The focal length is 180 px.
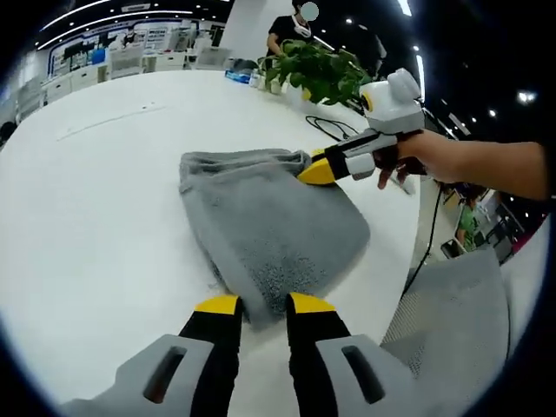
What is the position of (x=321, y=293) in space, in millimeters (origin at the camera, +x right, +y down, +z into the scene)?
(51, 83, 171)

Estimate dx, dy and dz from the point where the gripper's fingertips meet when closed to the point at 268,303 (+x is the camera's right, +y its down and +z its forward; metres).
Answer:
(0.000, 0.015, -0.004)

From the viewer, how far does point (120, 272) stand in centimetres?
11.3

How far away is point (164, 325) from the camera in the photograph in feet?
0.34

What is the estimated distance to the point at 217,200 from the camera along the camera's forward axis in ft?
0.54

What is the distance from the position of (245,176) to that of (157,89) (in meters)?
0.52

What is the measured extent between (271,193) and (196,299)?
0.12 metres

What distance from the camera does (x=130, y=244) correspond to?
0.435 feet

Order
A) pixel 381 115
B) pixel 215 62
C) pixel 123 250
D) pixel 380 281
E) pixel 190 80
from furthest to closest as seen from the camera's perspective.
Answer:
pixel 215 62, pixel 190 80, pixel 380 281, pixel 381 115, pixel 123 250

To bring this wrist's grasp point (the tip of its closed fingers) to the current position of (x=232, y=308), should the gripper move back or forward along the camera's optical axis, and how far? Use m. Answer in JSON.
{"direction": "back", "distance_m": 0.036}

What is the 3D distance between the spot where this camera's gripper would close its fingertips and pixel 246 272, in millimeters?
18

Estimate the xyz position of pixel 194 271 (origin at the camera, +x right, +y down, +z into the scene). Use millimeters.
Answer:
(-67, 51, 144)

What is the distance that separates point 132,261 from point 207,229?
7.9 cm

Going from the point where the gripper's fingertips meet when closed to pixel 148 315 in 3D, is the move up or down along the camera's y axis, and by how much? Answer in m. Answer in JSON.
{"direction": "down", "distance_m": 0.031}

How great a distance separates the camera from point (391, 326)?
0.16 m

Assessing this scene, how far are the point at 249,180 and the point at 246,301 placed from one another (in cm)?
12.2

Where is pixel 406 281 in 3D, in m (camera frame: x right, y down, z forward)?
(0.216, 0.113, 0.224)

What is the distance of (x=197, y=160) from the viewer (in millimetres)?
194

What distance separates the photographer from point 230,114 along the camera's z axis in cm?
38.2

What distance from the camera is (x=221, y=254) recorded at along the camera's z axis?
0.13 meters

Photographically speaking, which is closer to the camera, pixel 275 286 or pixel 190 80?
pixel 275 286

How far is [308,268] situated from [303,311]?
0.06m

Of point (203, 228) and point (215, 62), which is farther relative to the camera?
point (215, 62)

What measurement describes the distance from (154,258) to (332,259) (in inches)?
6.41

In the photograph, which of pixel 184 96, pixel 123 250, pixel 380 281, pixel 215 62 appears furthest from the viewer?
pixel 215 62

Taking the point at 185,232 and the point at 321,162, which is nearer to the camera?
the point at 185,232

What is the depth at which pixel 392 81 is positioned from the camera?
0.13 m
